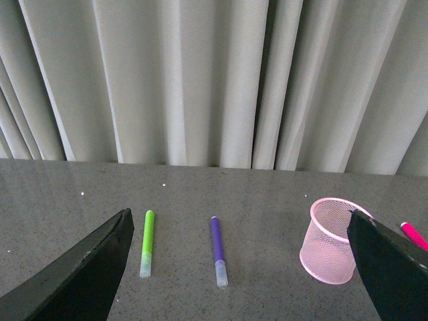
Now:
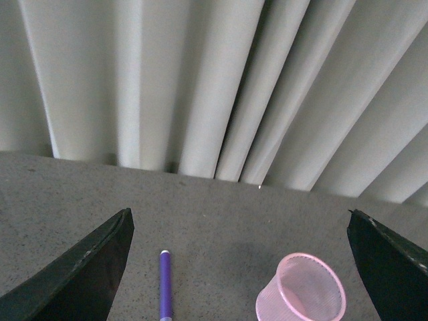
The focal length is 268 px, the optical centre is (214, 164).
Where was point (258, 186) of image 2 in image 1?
[292, 172]
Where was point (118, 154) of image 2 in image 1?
[168, 155]
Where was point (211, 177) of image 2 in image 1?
[248, 167]
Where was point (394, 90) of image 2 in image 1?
[401, 64]
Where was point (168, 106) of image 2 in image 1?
[206, 106]
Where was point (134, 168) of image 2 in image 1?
[182, 165]
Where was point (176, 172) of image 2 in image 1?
[217, 166]
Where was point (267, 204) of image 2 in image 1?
[302, 184]
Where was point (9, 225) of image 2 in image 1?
[92, 206]
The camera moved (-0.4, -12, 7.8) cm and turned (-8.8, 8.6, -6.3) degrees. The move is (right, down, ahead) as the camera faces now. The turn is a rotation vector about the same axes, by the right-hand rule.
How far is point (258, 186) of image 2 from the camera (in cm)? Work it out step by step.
In image 1: (292, 172)
Lens distortion: small
With the camera's turn undone = (292, 172) rotated by (8.8, -8.6, 6.3) degrees = (251, 137)
Disparity in y = 137 - 186 = -49 px
Pixels from centre = 137 - 164 = -27 px
Depth = (focal length × move down - pixels from centre × move ahead) / disparity = (268 × (-12) - (-27) × 7.8) / (-49) = (-3216 - (-210.6)) / (-49) = -3005.4 / (-49) = 61.3 cm
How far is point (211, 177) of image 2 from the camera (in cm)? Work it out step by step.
In image 1: (248, 167)
Lens distortion: small
With the camera's turn undone = (248, 167) rotated by (8.8, -8.6, 6.3) degrees = (209, 127)
Disparity in y = 127 - 177 = -50 px
Pixels from centre = 127 - 164 = -37 px
Depth = (focal length × move down - pixels from centre × move ahead) / disparity = (268 × (-12) - (-37) × 7.8) / (-50) = (-3216 - (-288.6)) / (-50) = -2927.4 / (-50) = 58.5 cm
